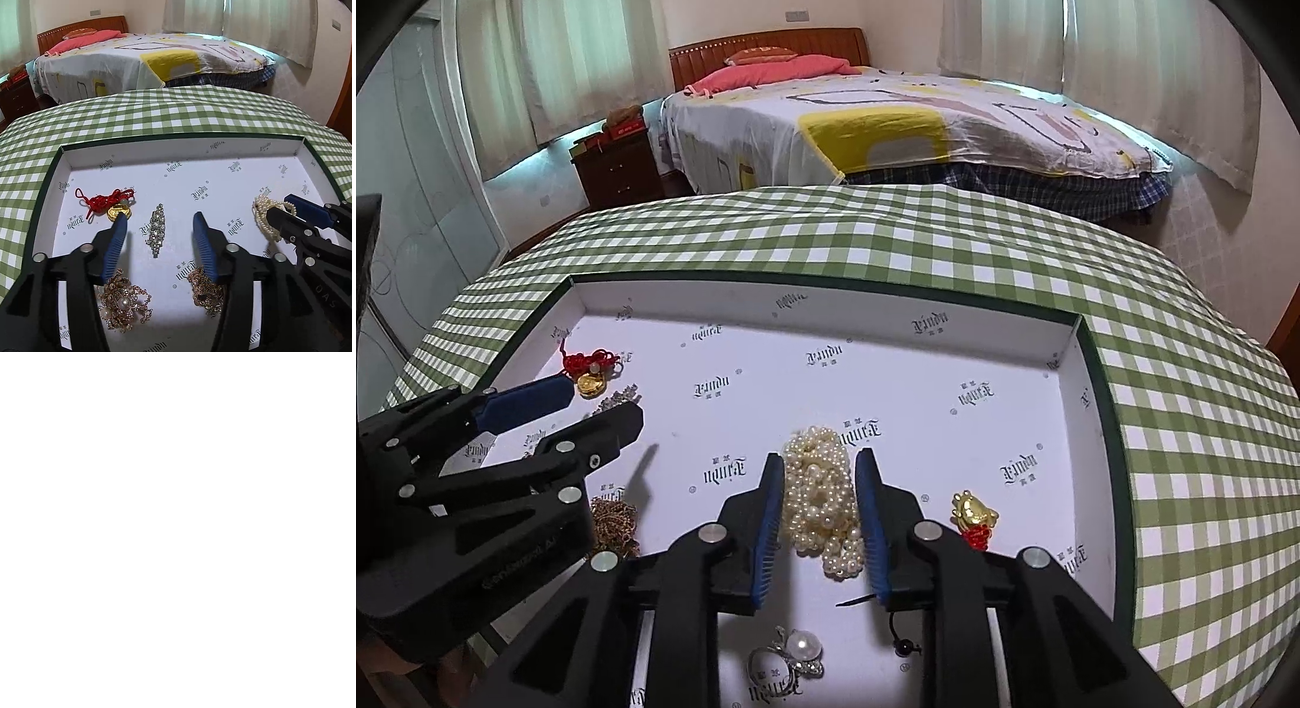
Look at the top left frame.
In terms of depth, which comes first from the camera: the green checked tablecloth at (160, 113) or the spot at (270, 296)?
It's the spot at (270, 296).
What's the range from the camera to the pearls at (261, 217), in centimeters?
Close to 14.2 cm.
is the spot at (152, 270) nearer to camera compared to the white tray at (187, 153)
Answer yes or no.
Yes
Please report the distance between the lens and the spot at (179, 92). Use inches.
The spot at (179, 92) sits about 13.7 in away.
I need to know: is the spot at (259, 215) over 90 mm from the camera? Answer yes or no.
Yes
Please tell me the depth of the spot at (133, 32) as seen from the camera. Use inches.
Maybe 68.2 in.
